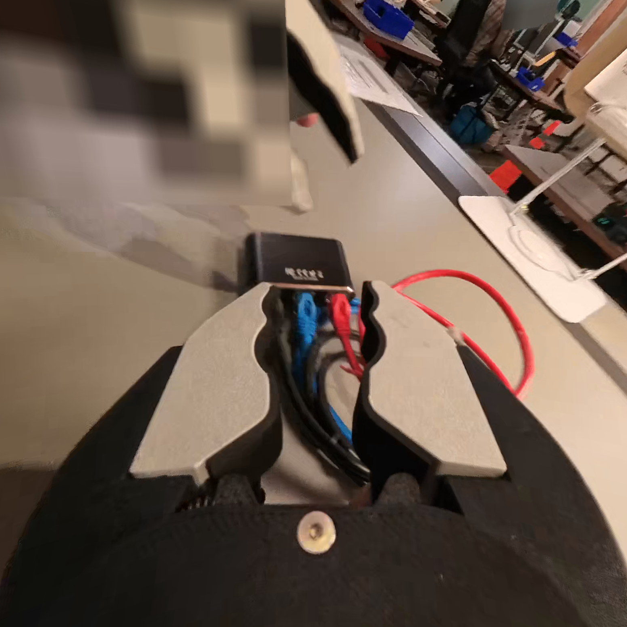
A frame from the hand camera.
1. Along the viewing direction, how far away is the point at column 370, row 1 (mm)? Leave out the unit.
2007
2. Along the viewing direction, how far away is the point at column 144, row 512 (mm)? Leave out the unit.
58
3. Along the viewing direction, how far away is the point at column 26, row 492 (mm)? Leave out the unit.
137
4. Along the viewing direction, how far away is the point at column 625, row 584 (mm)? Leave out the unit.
47
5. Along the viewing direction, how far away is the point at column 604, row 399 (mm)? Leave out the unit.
328
